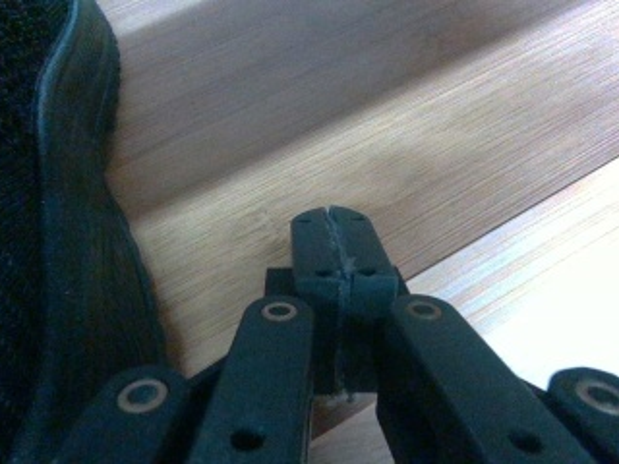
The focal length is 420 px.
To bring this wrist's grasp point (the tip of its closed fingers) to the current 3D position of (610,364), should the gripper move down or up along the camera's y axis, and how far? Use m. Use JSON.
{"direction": "down", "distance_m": 0.024}

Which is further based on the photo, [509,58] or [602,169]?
[509,58]

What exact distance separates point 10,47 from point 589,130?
161 mm

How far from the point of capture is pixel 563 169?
4.99 inches

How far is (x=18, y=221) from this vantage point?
0.071 meters

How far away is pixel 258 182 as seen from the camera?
0.436 ft

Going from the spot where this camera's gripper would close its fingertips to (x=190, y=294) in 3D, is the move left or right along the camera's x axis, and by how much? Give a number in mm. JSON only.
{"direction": "left", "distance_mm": 37}

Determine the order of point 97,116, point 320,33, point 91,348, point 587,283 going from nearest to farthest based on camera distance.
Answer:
point 91,348 < point 587,283 < point 97,116 < point 320,33

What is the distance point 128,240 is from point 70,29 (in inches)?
2.90

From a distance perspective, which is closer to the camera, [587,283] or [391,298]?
[391,298]

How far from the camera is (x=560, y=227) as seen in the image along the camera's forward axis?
0.119m

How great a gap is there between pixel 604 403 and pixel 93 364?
3.03 inches

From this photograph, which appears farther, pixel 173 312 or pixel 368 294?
pixel 173 312

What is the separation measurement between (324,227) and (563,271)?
0.222 ft

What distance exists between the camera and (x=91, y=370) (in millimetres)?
68

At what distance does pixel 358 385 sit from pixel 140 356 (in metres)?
0.044

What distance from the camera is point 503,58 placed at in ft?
0.494

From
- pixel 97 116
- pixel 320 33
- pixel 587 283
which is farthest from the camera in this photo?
pixel 320 33

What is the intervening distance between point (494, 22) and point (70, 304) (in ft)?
0.557

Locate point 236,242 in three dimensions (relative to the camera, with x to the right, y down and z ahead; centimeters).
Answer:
(-2.2, 0.3, 12.3)

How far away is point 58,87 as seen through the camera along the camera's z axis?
0.357 ft

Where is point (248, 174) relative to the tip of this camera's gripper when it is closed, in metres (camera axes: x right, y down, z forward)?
(-0.024, -0.026, 0.021)

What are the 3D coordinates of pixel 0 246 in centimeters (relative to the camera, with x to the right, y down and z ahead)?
(-4.9, 0.2, 6.4)

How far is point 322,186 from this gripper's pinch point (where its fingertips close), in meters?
0.027

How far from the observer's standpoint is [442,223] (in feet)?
0.397

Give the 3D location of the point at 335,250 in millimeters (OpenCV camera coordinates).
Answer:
(5, 4, 85)

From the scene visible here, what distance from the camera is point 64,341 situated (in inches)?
2.74
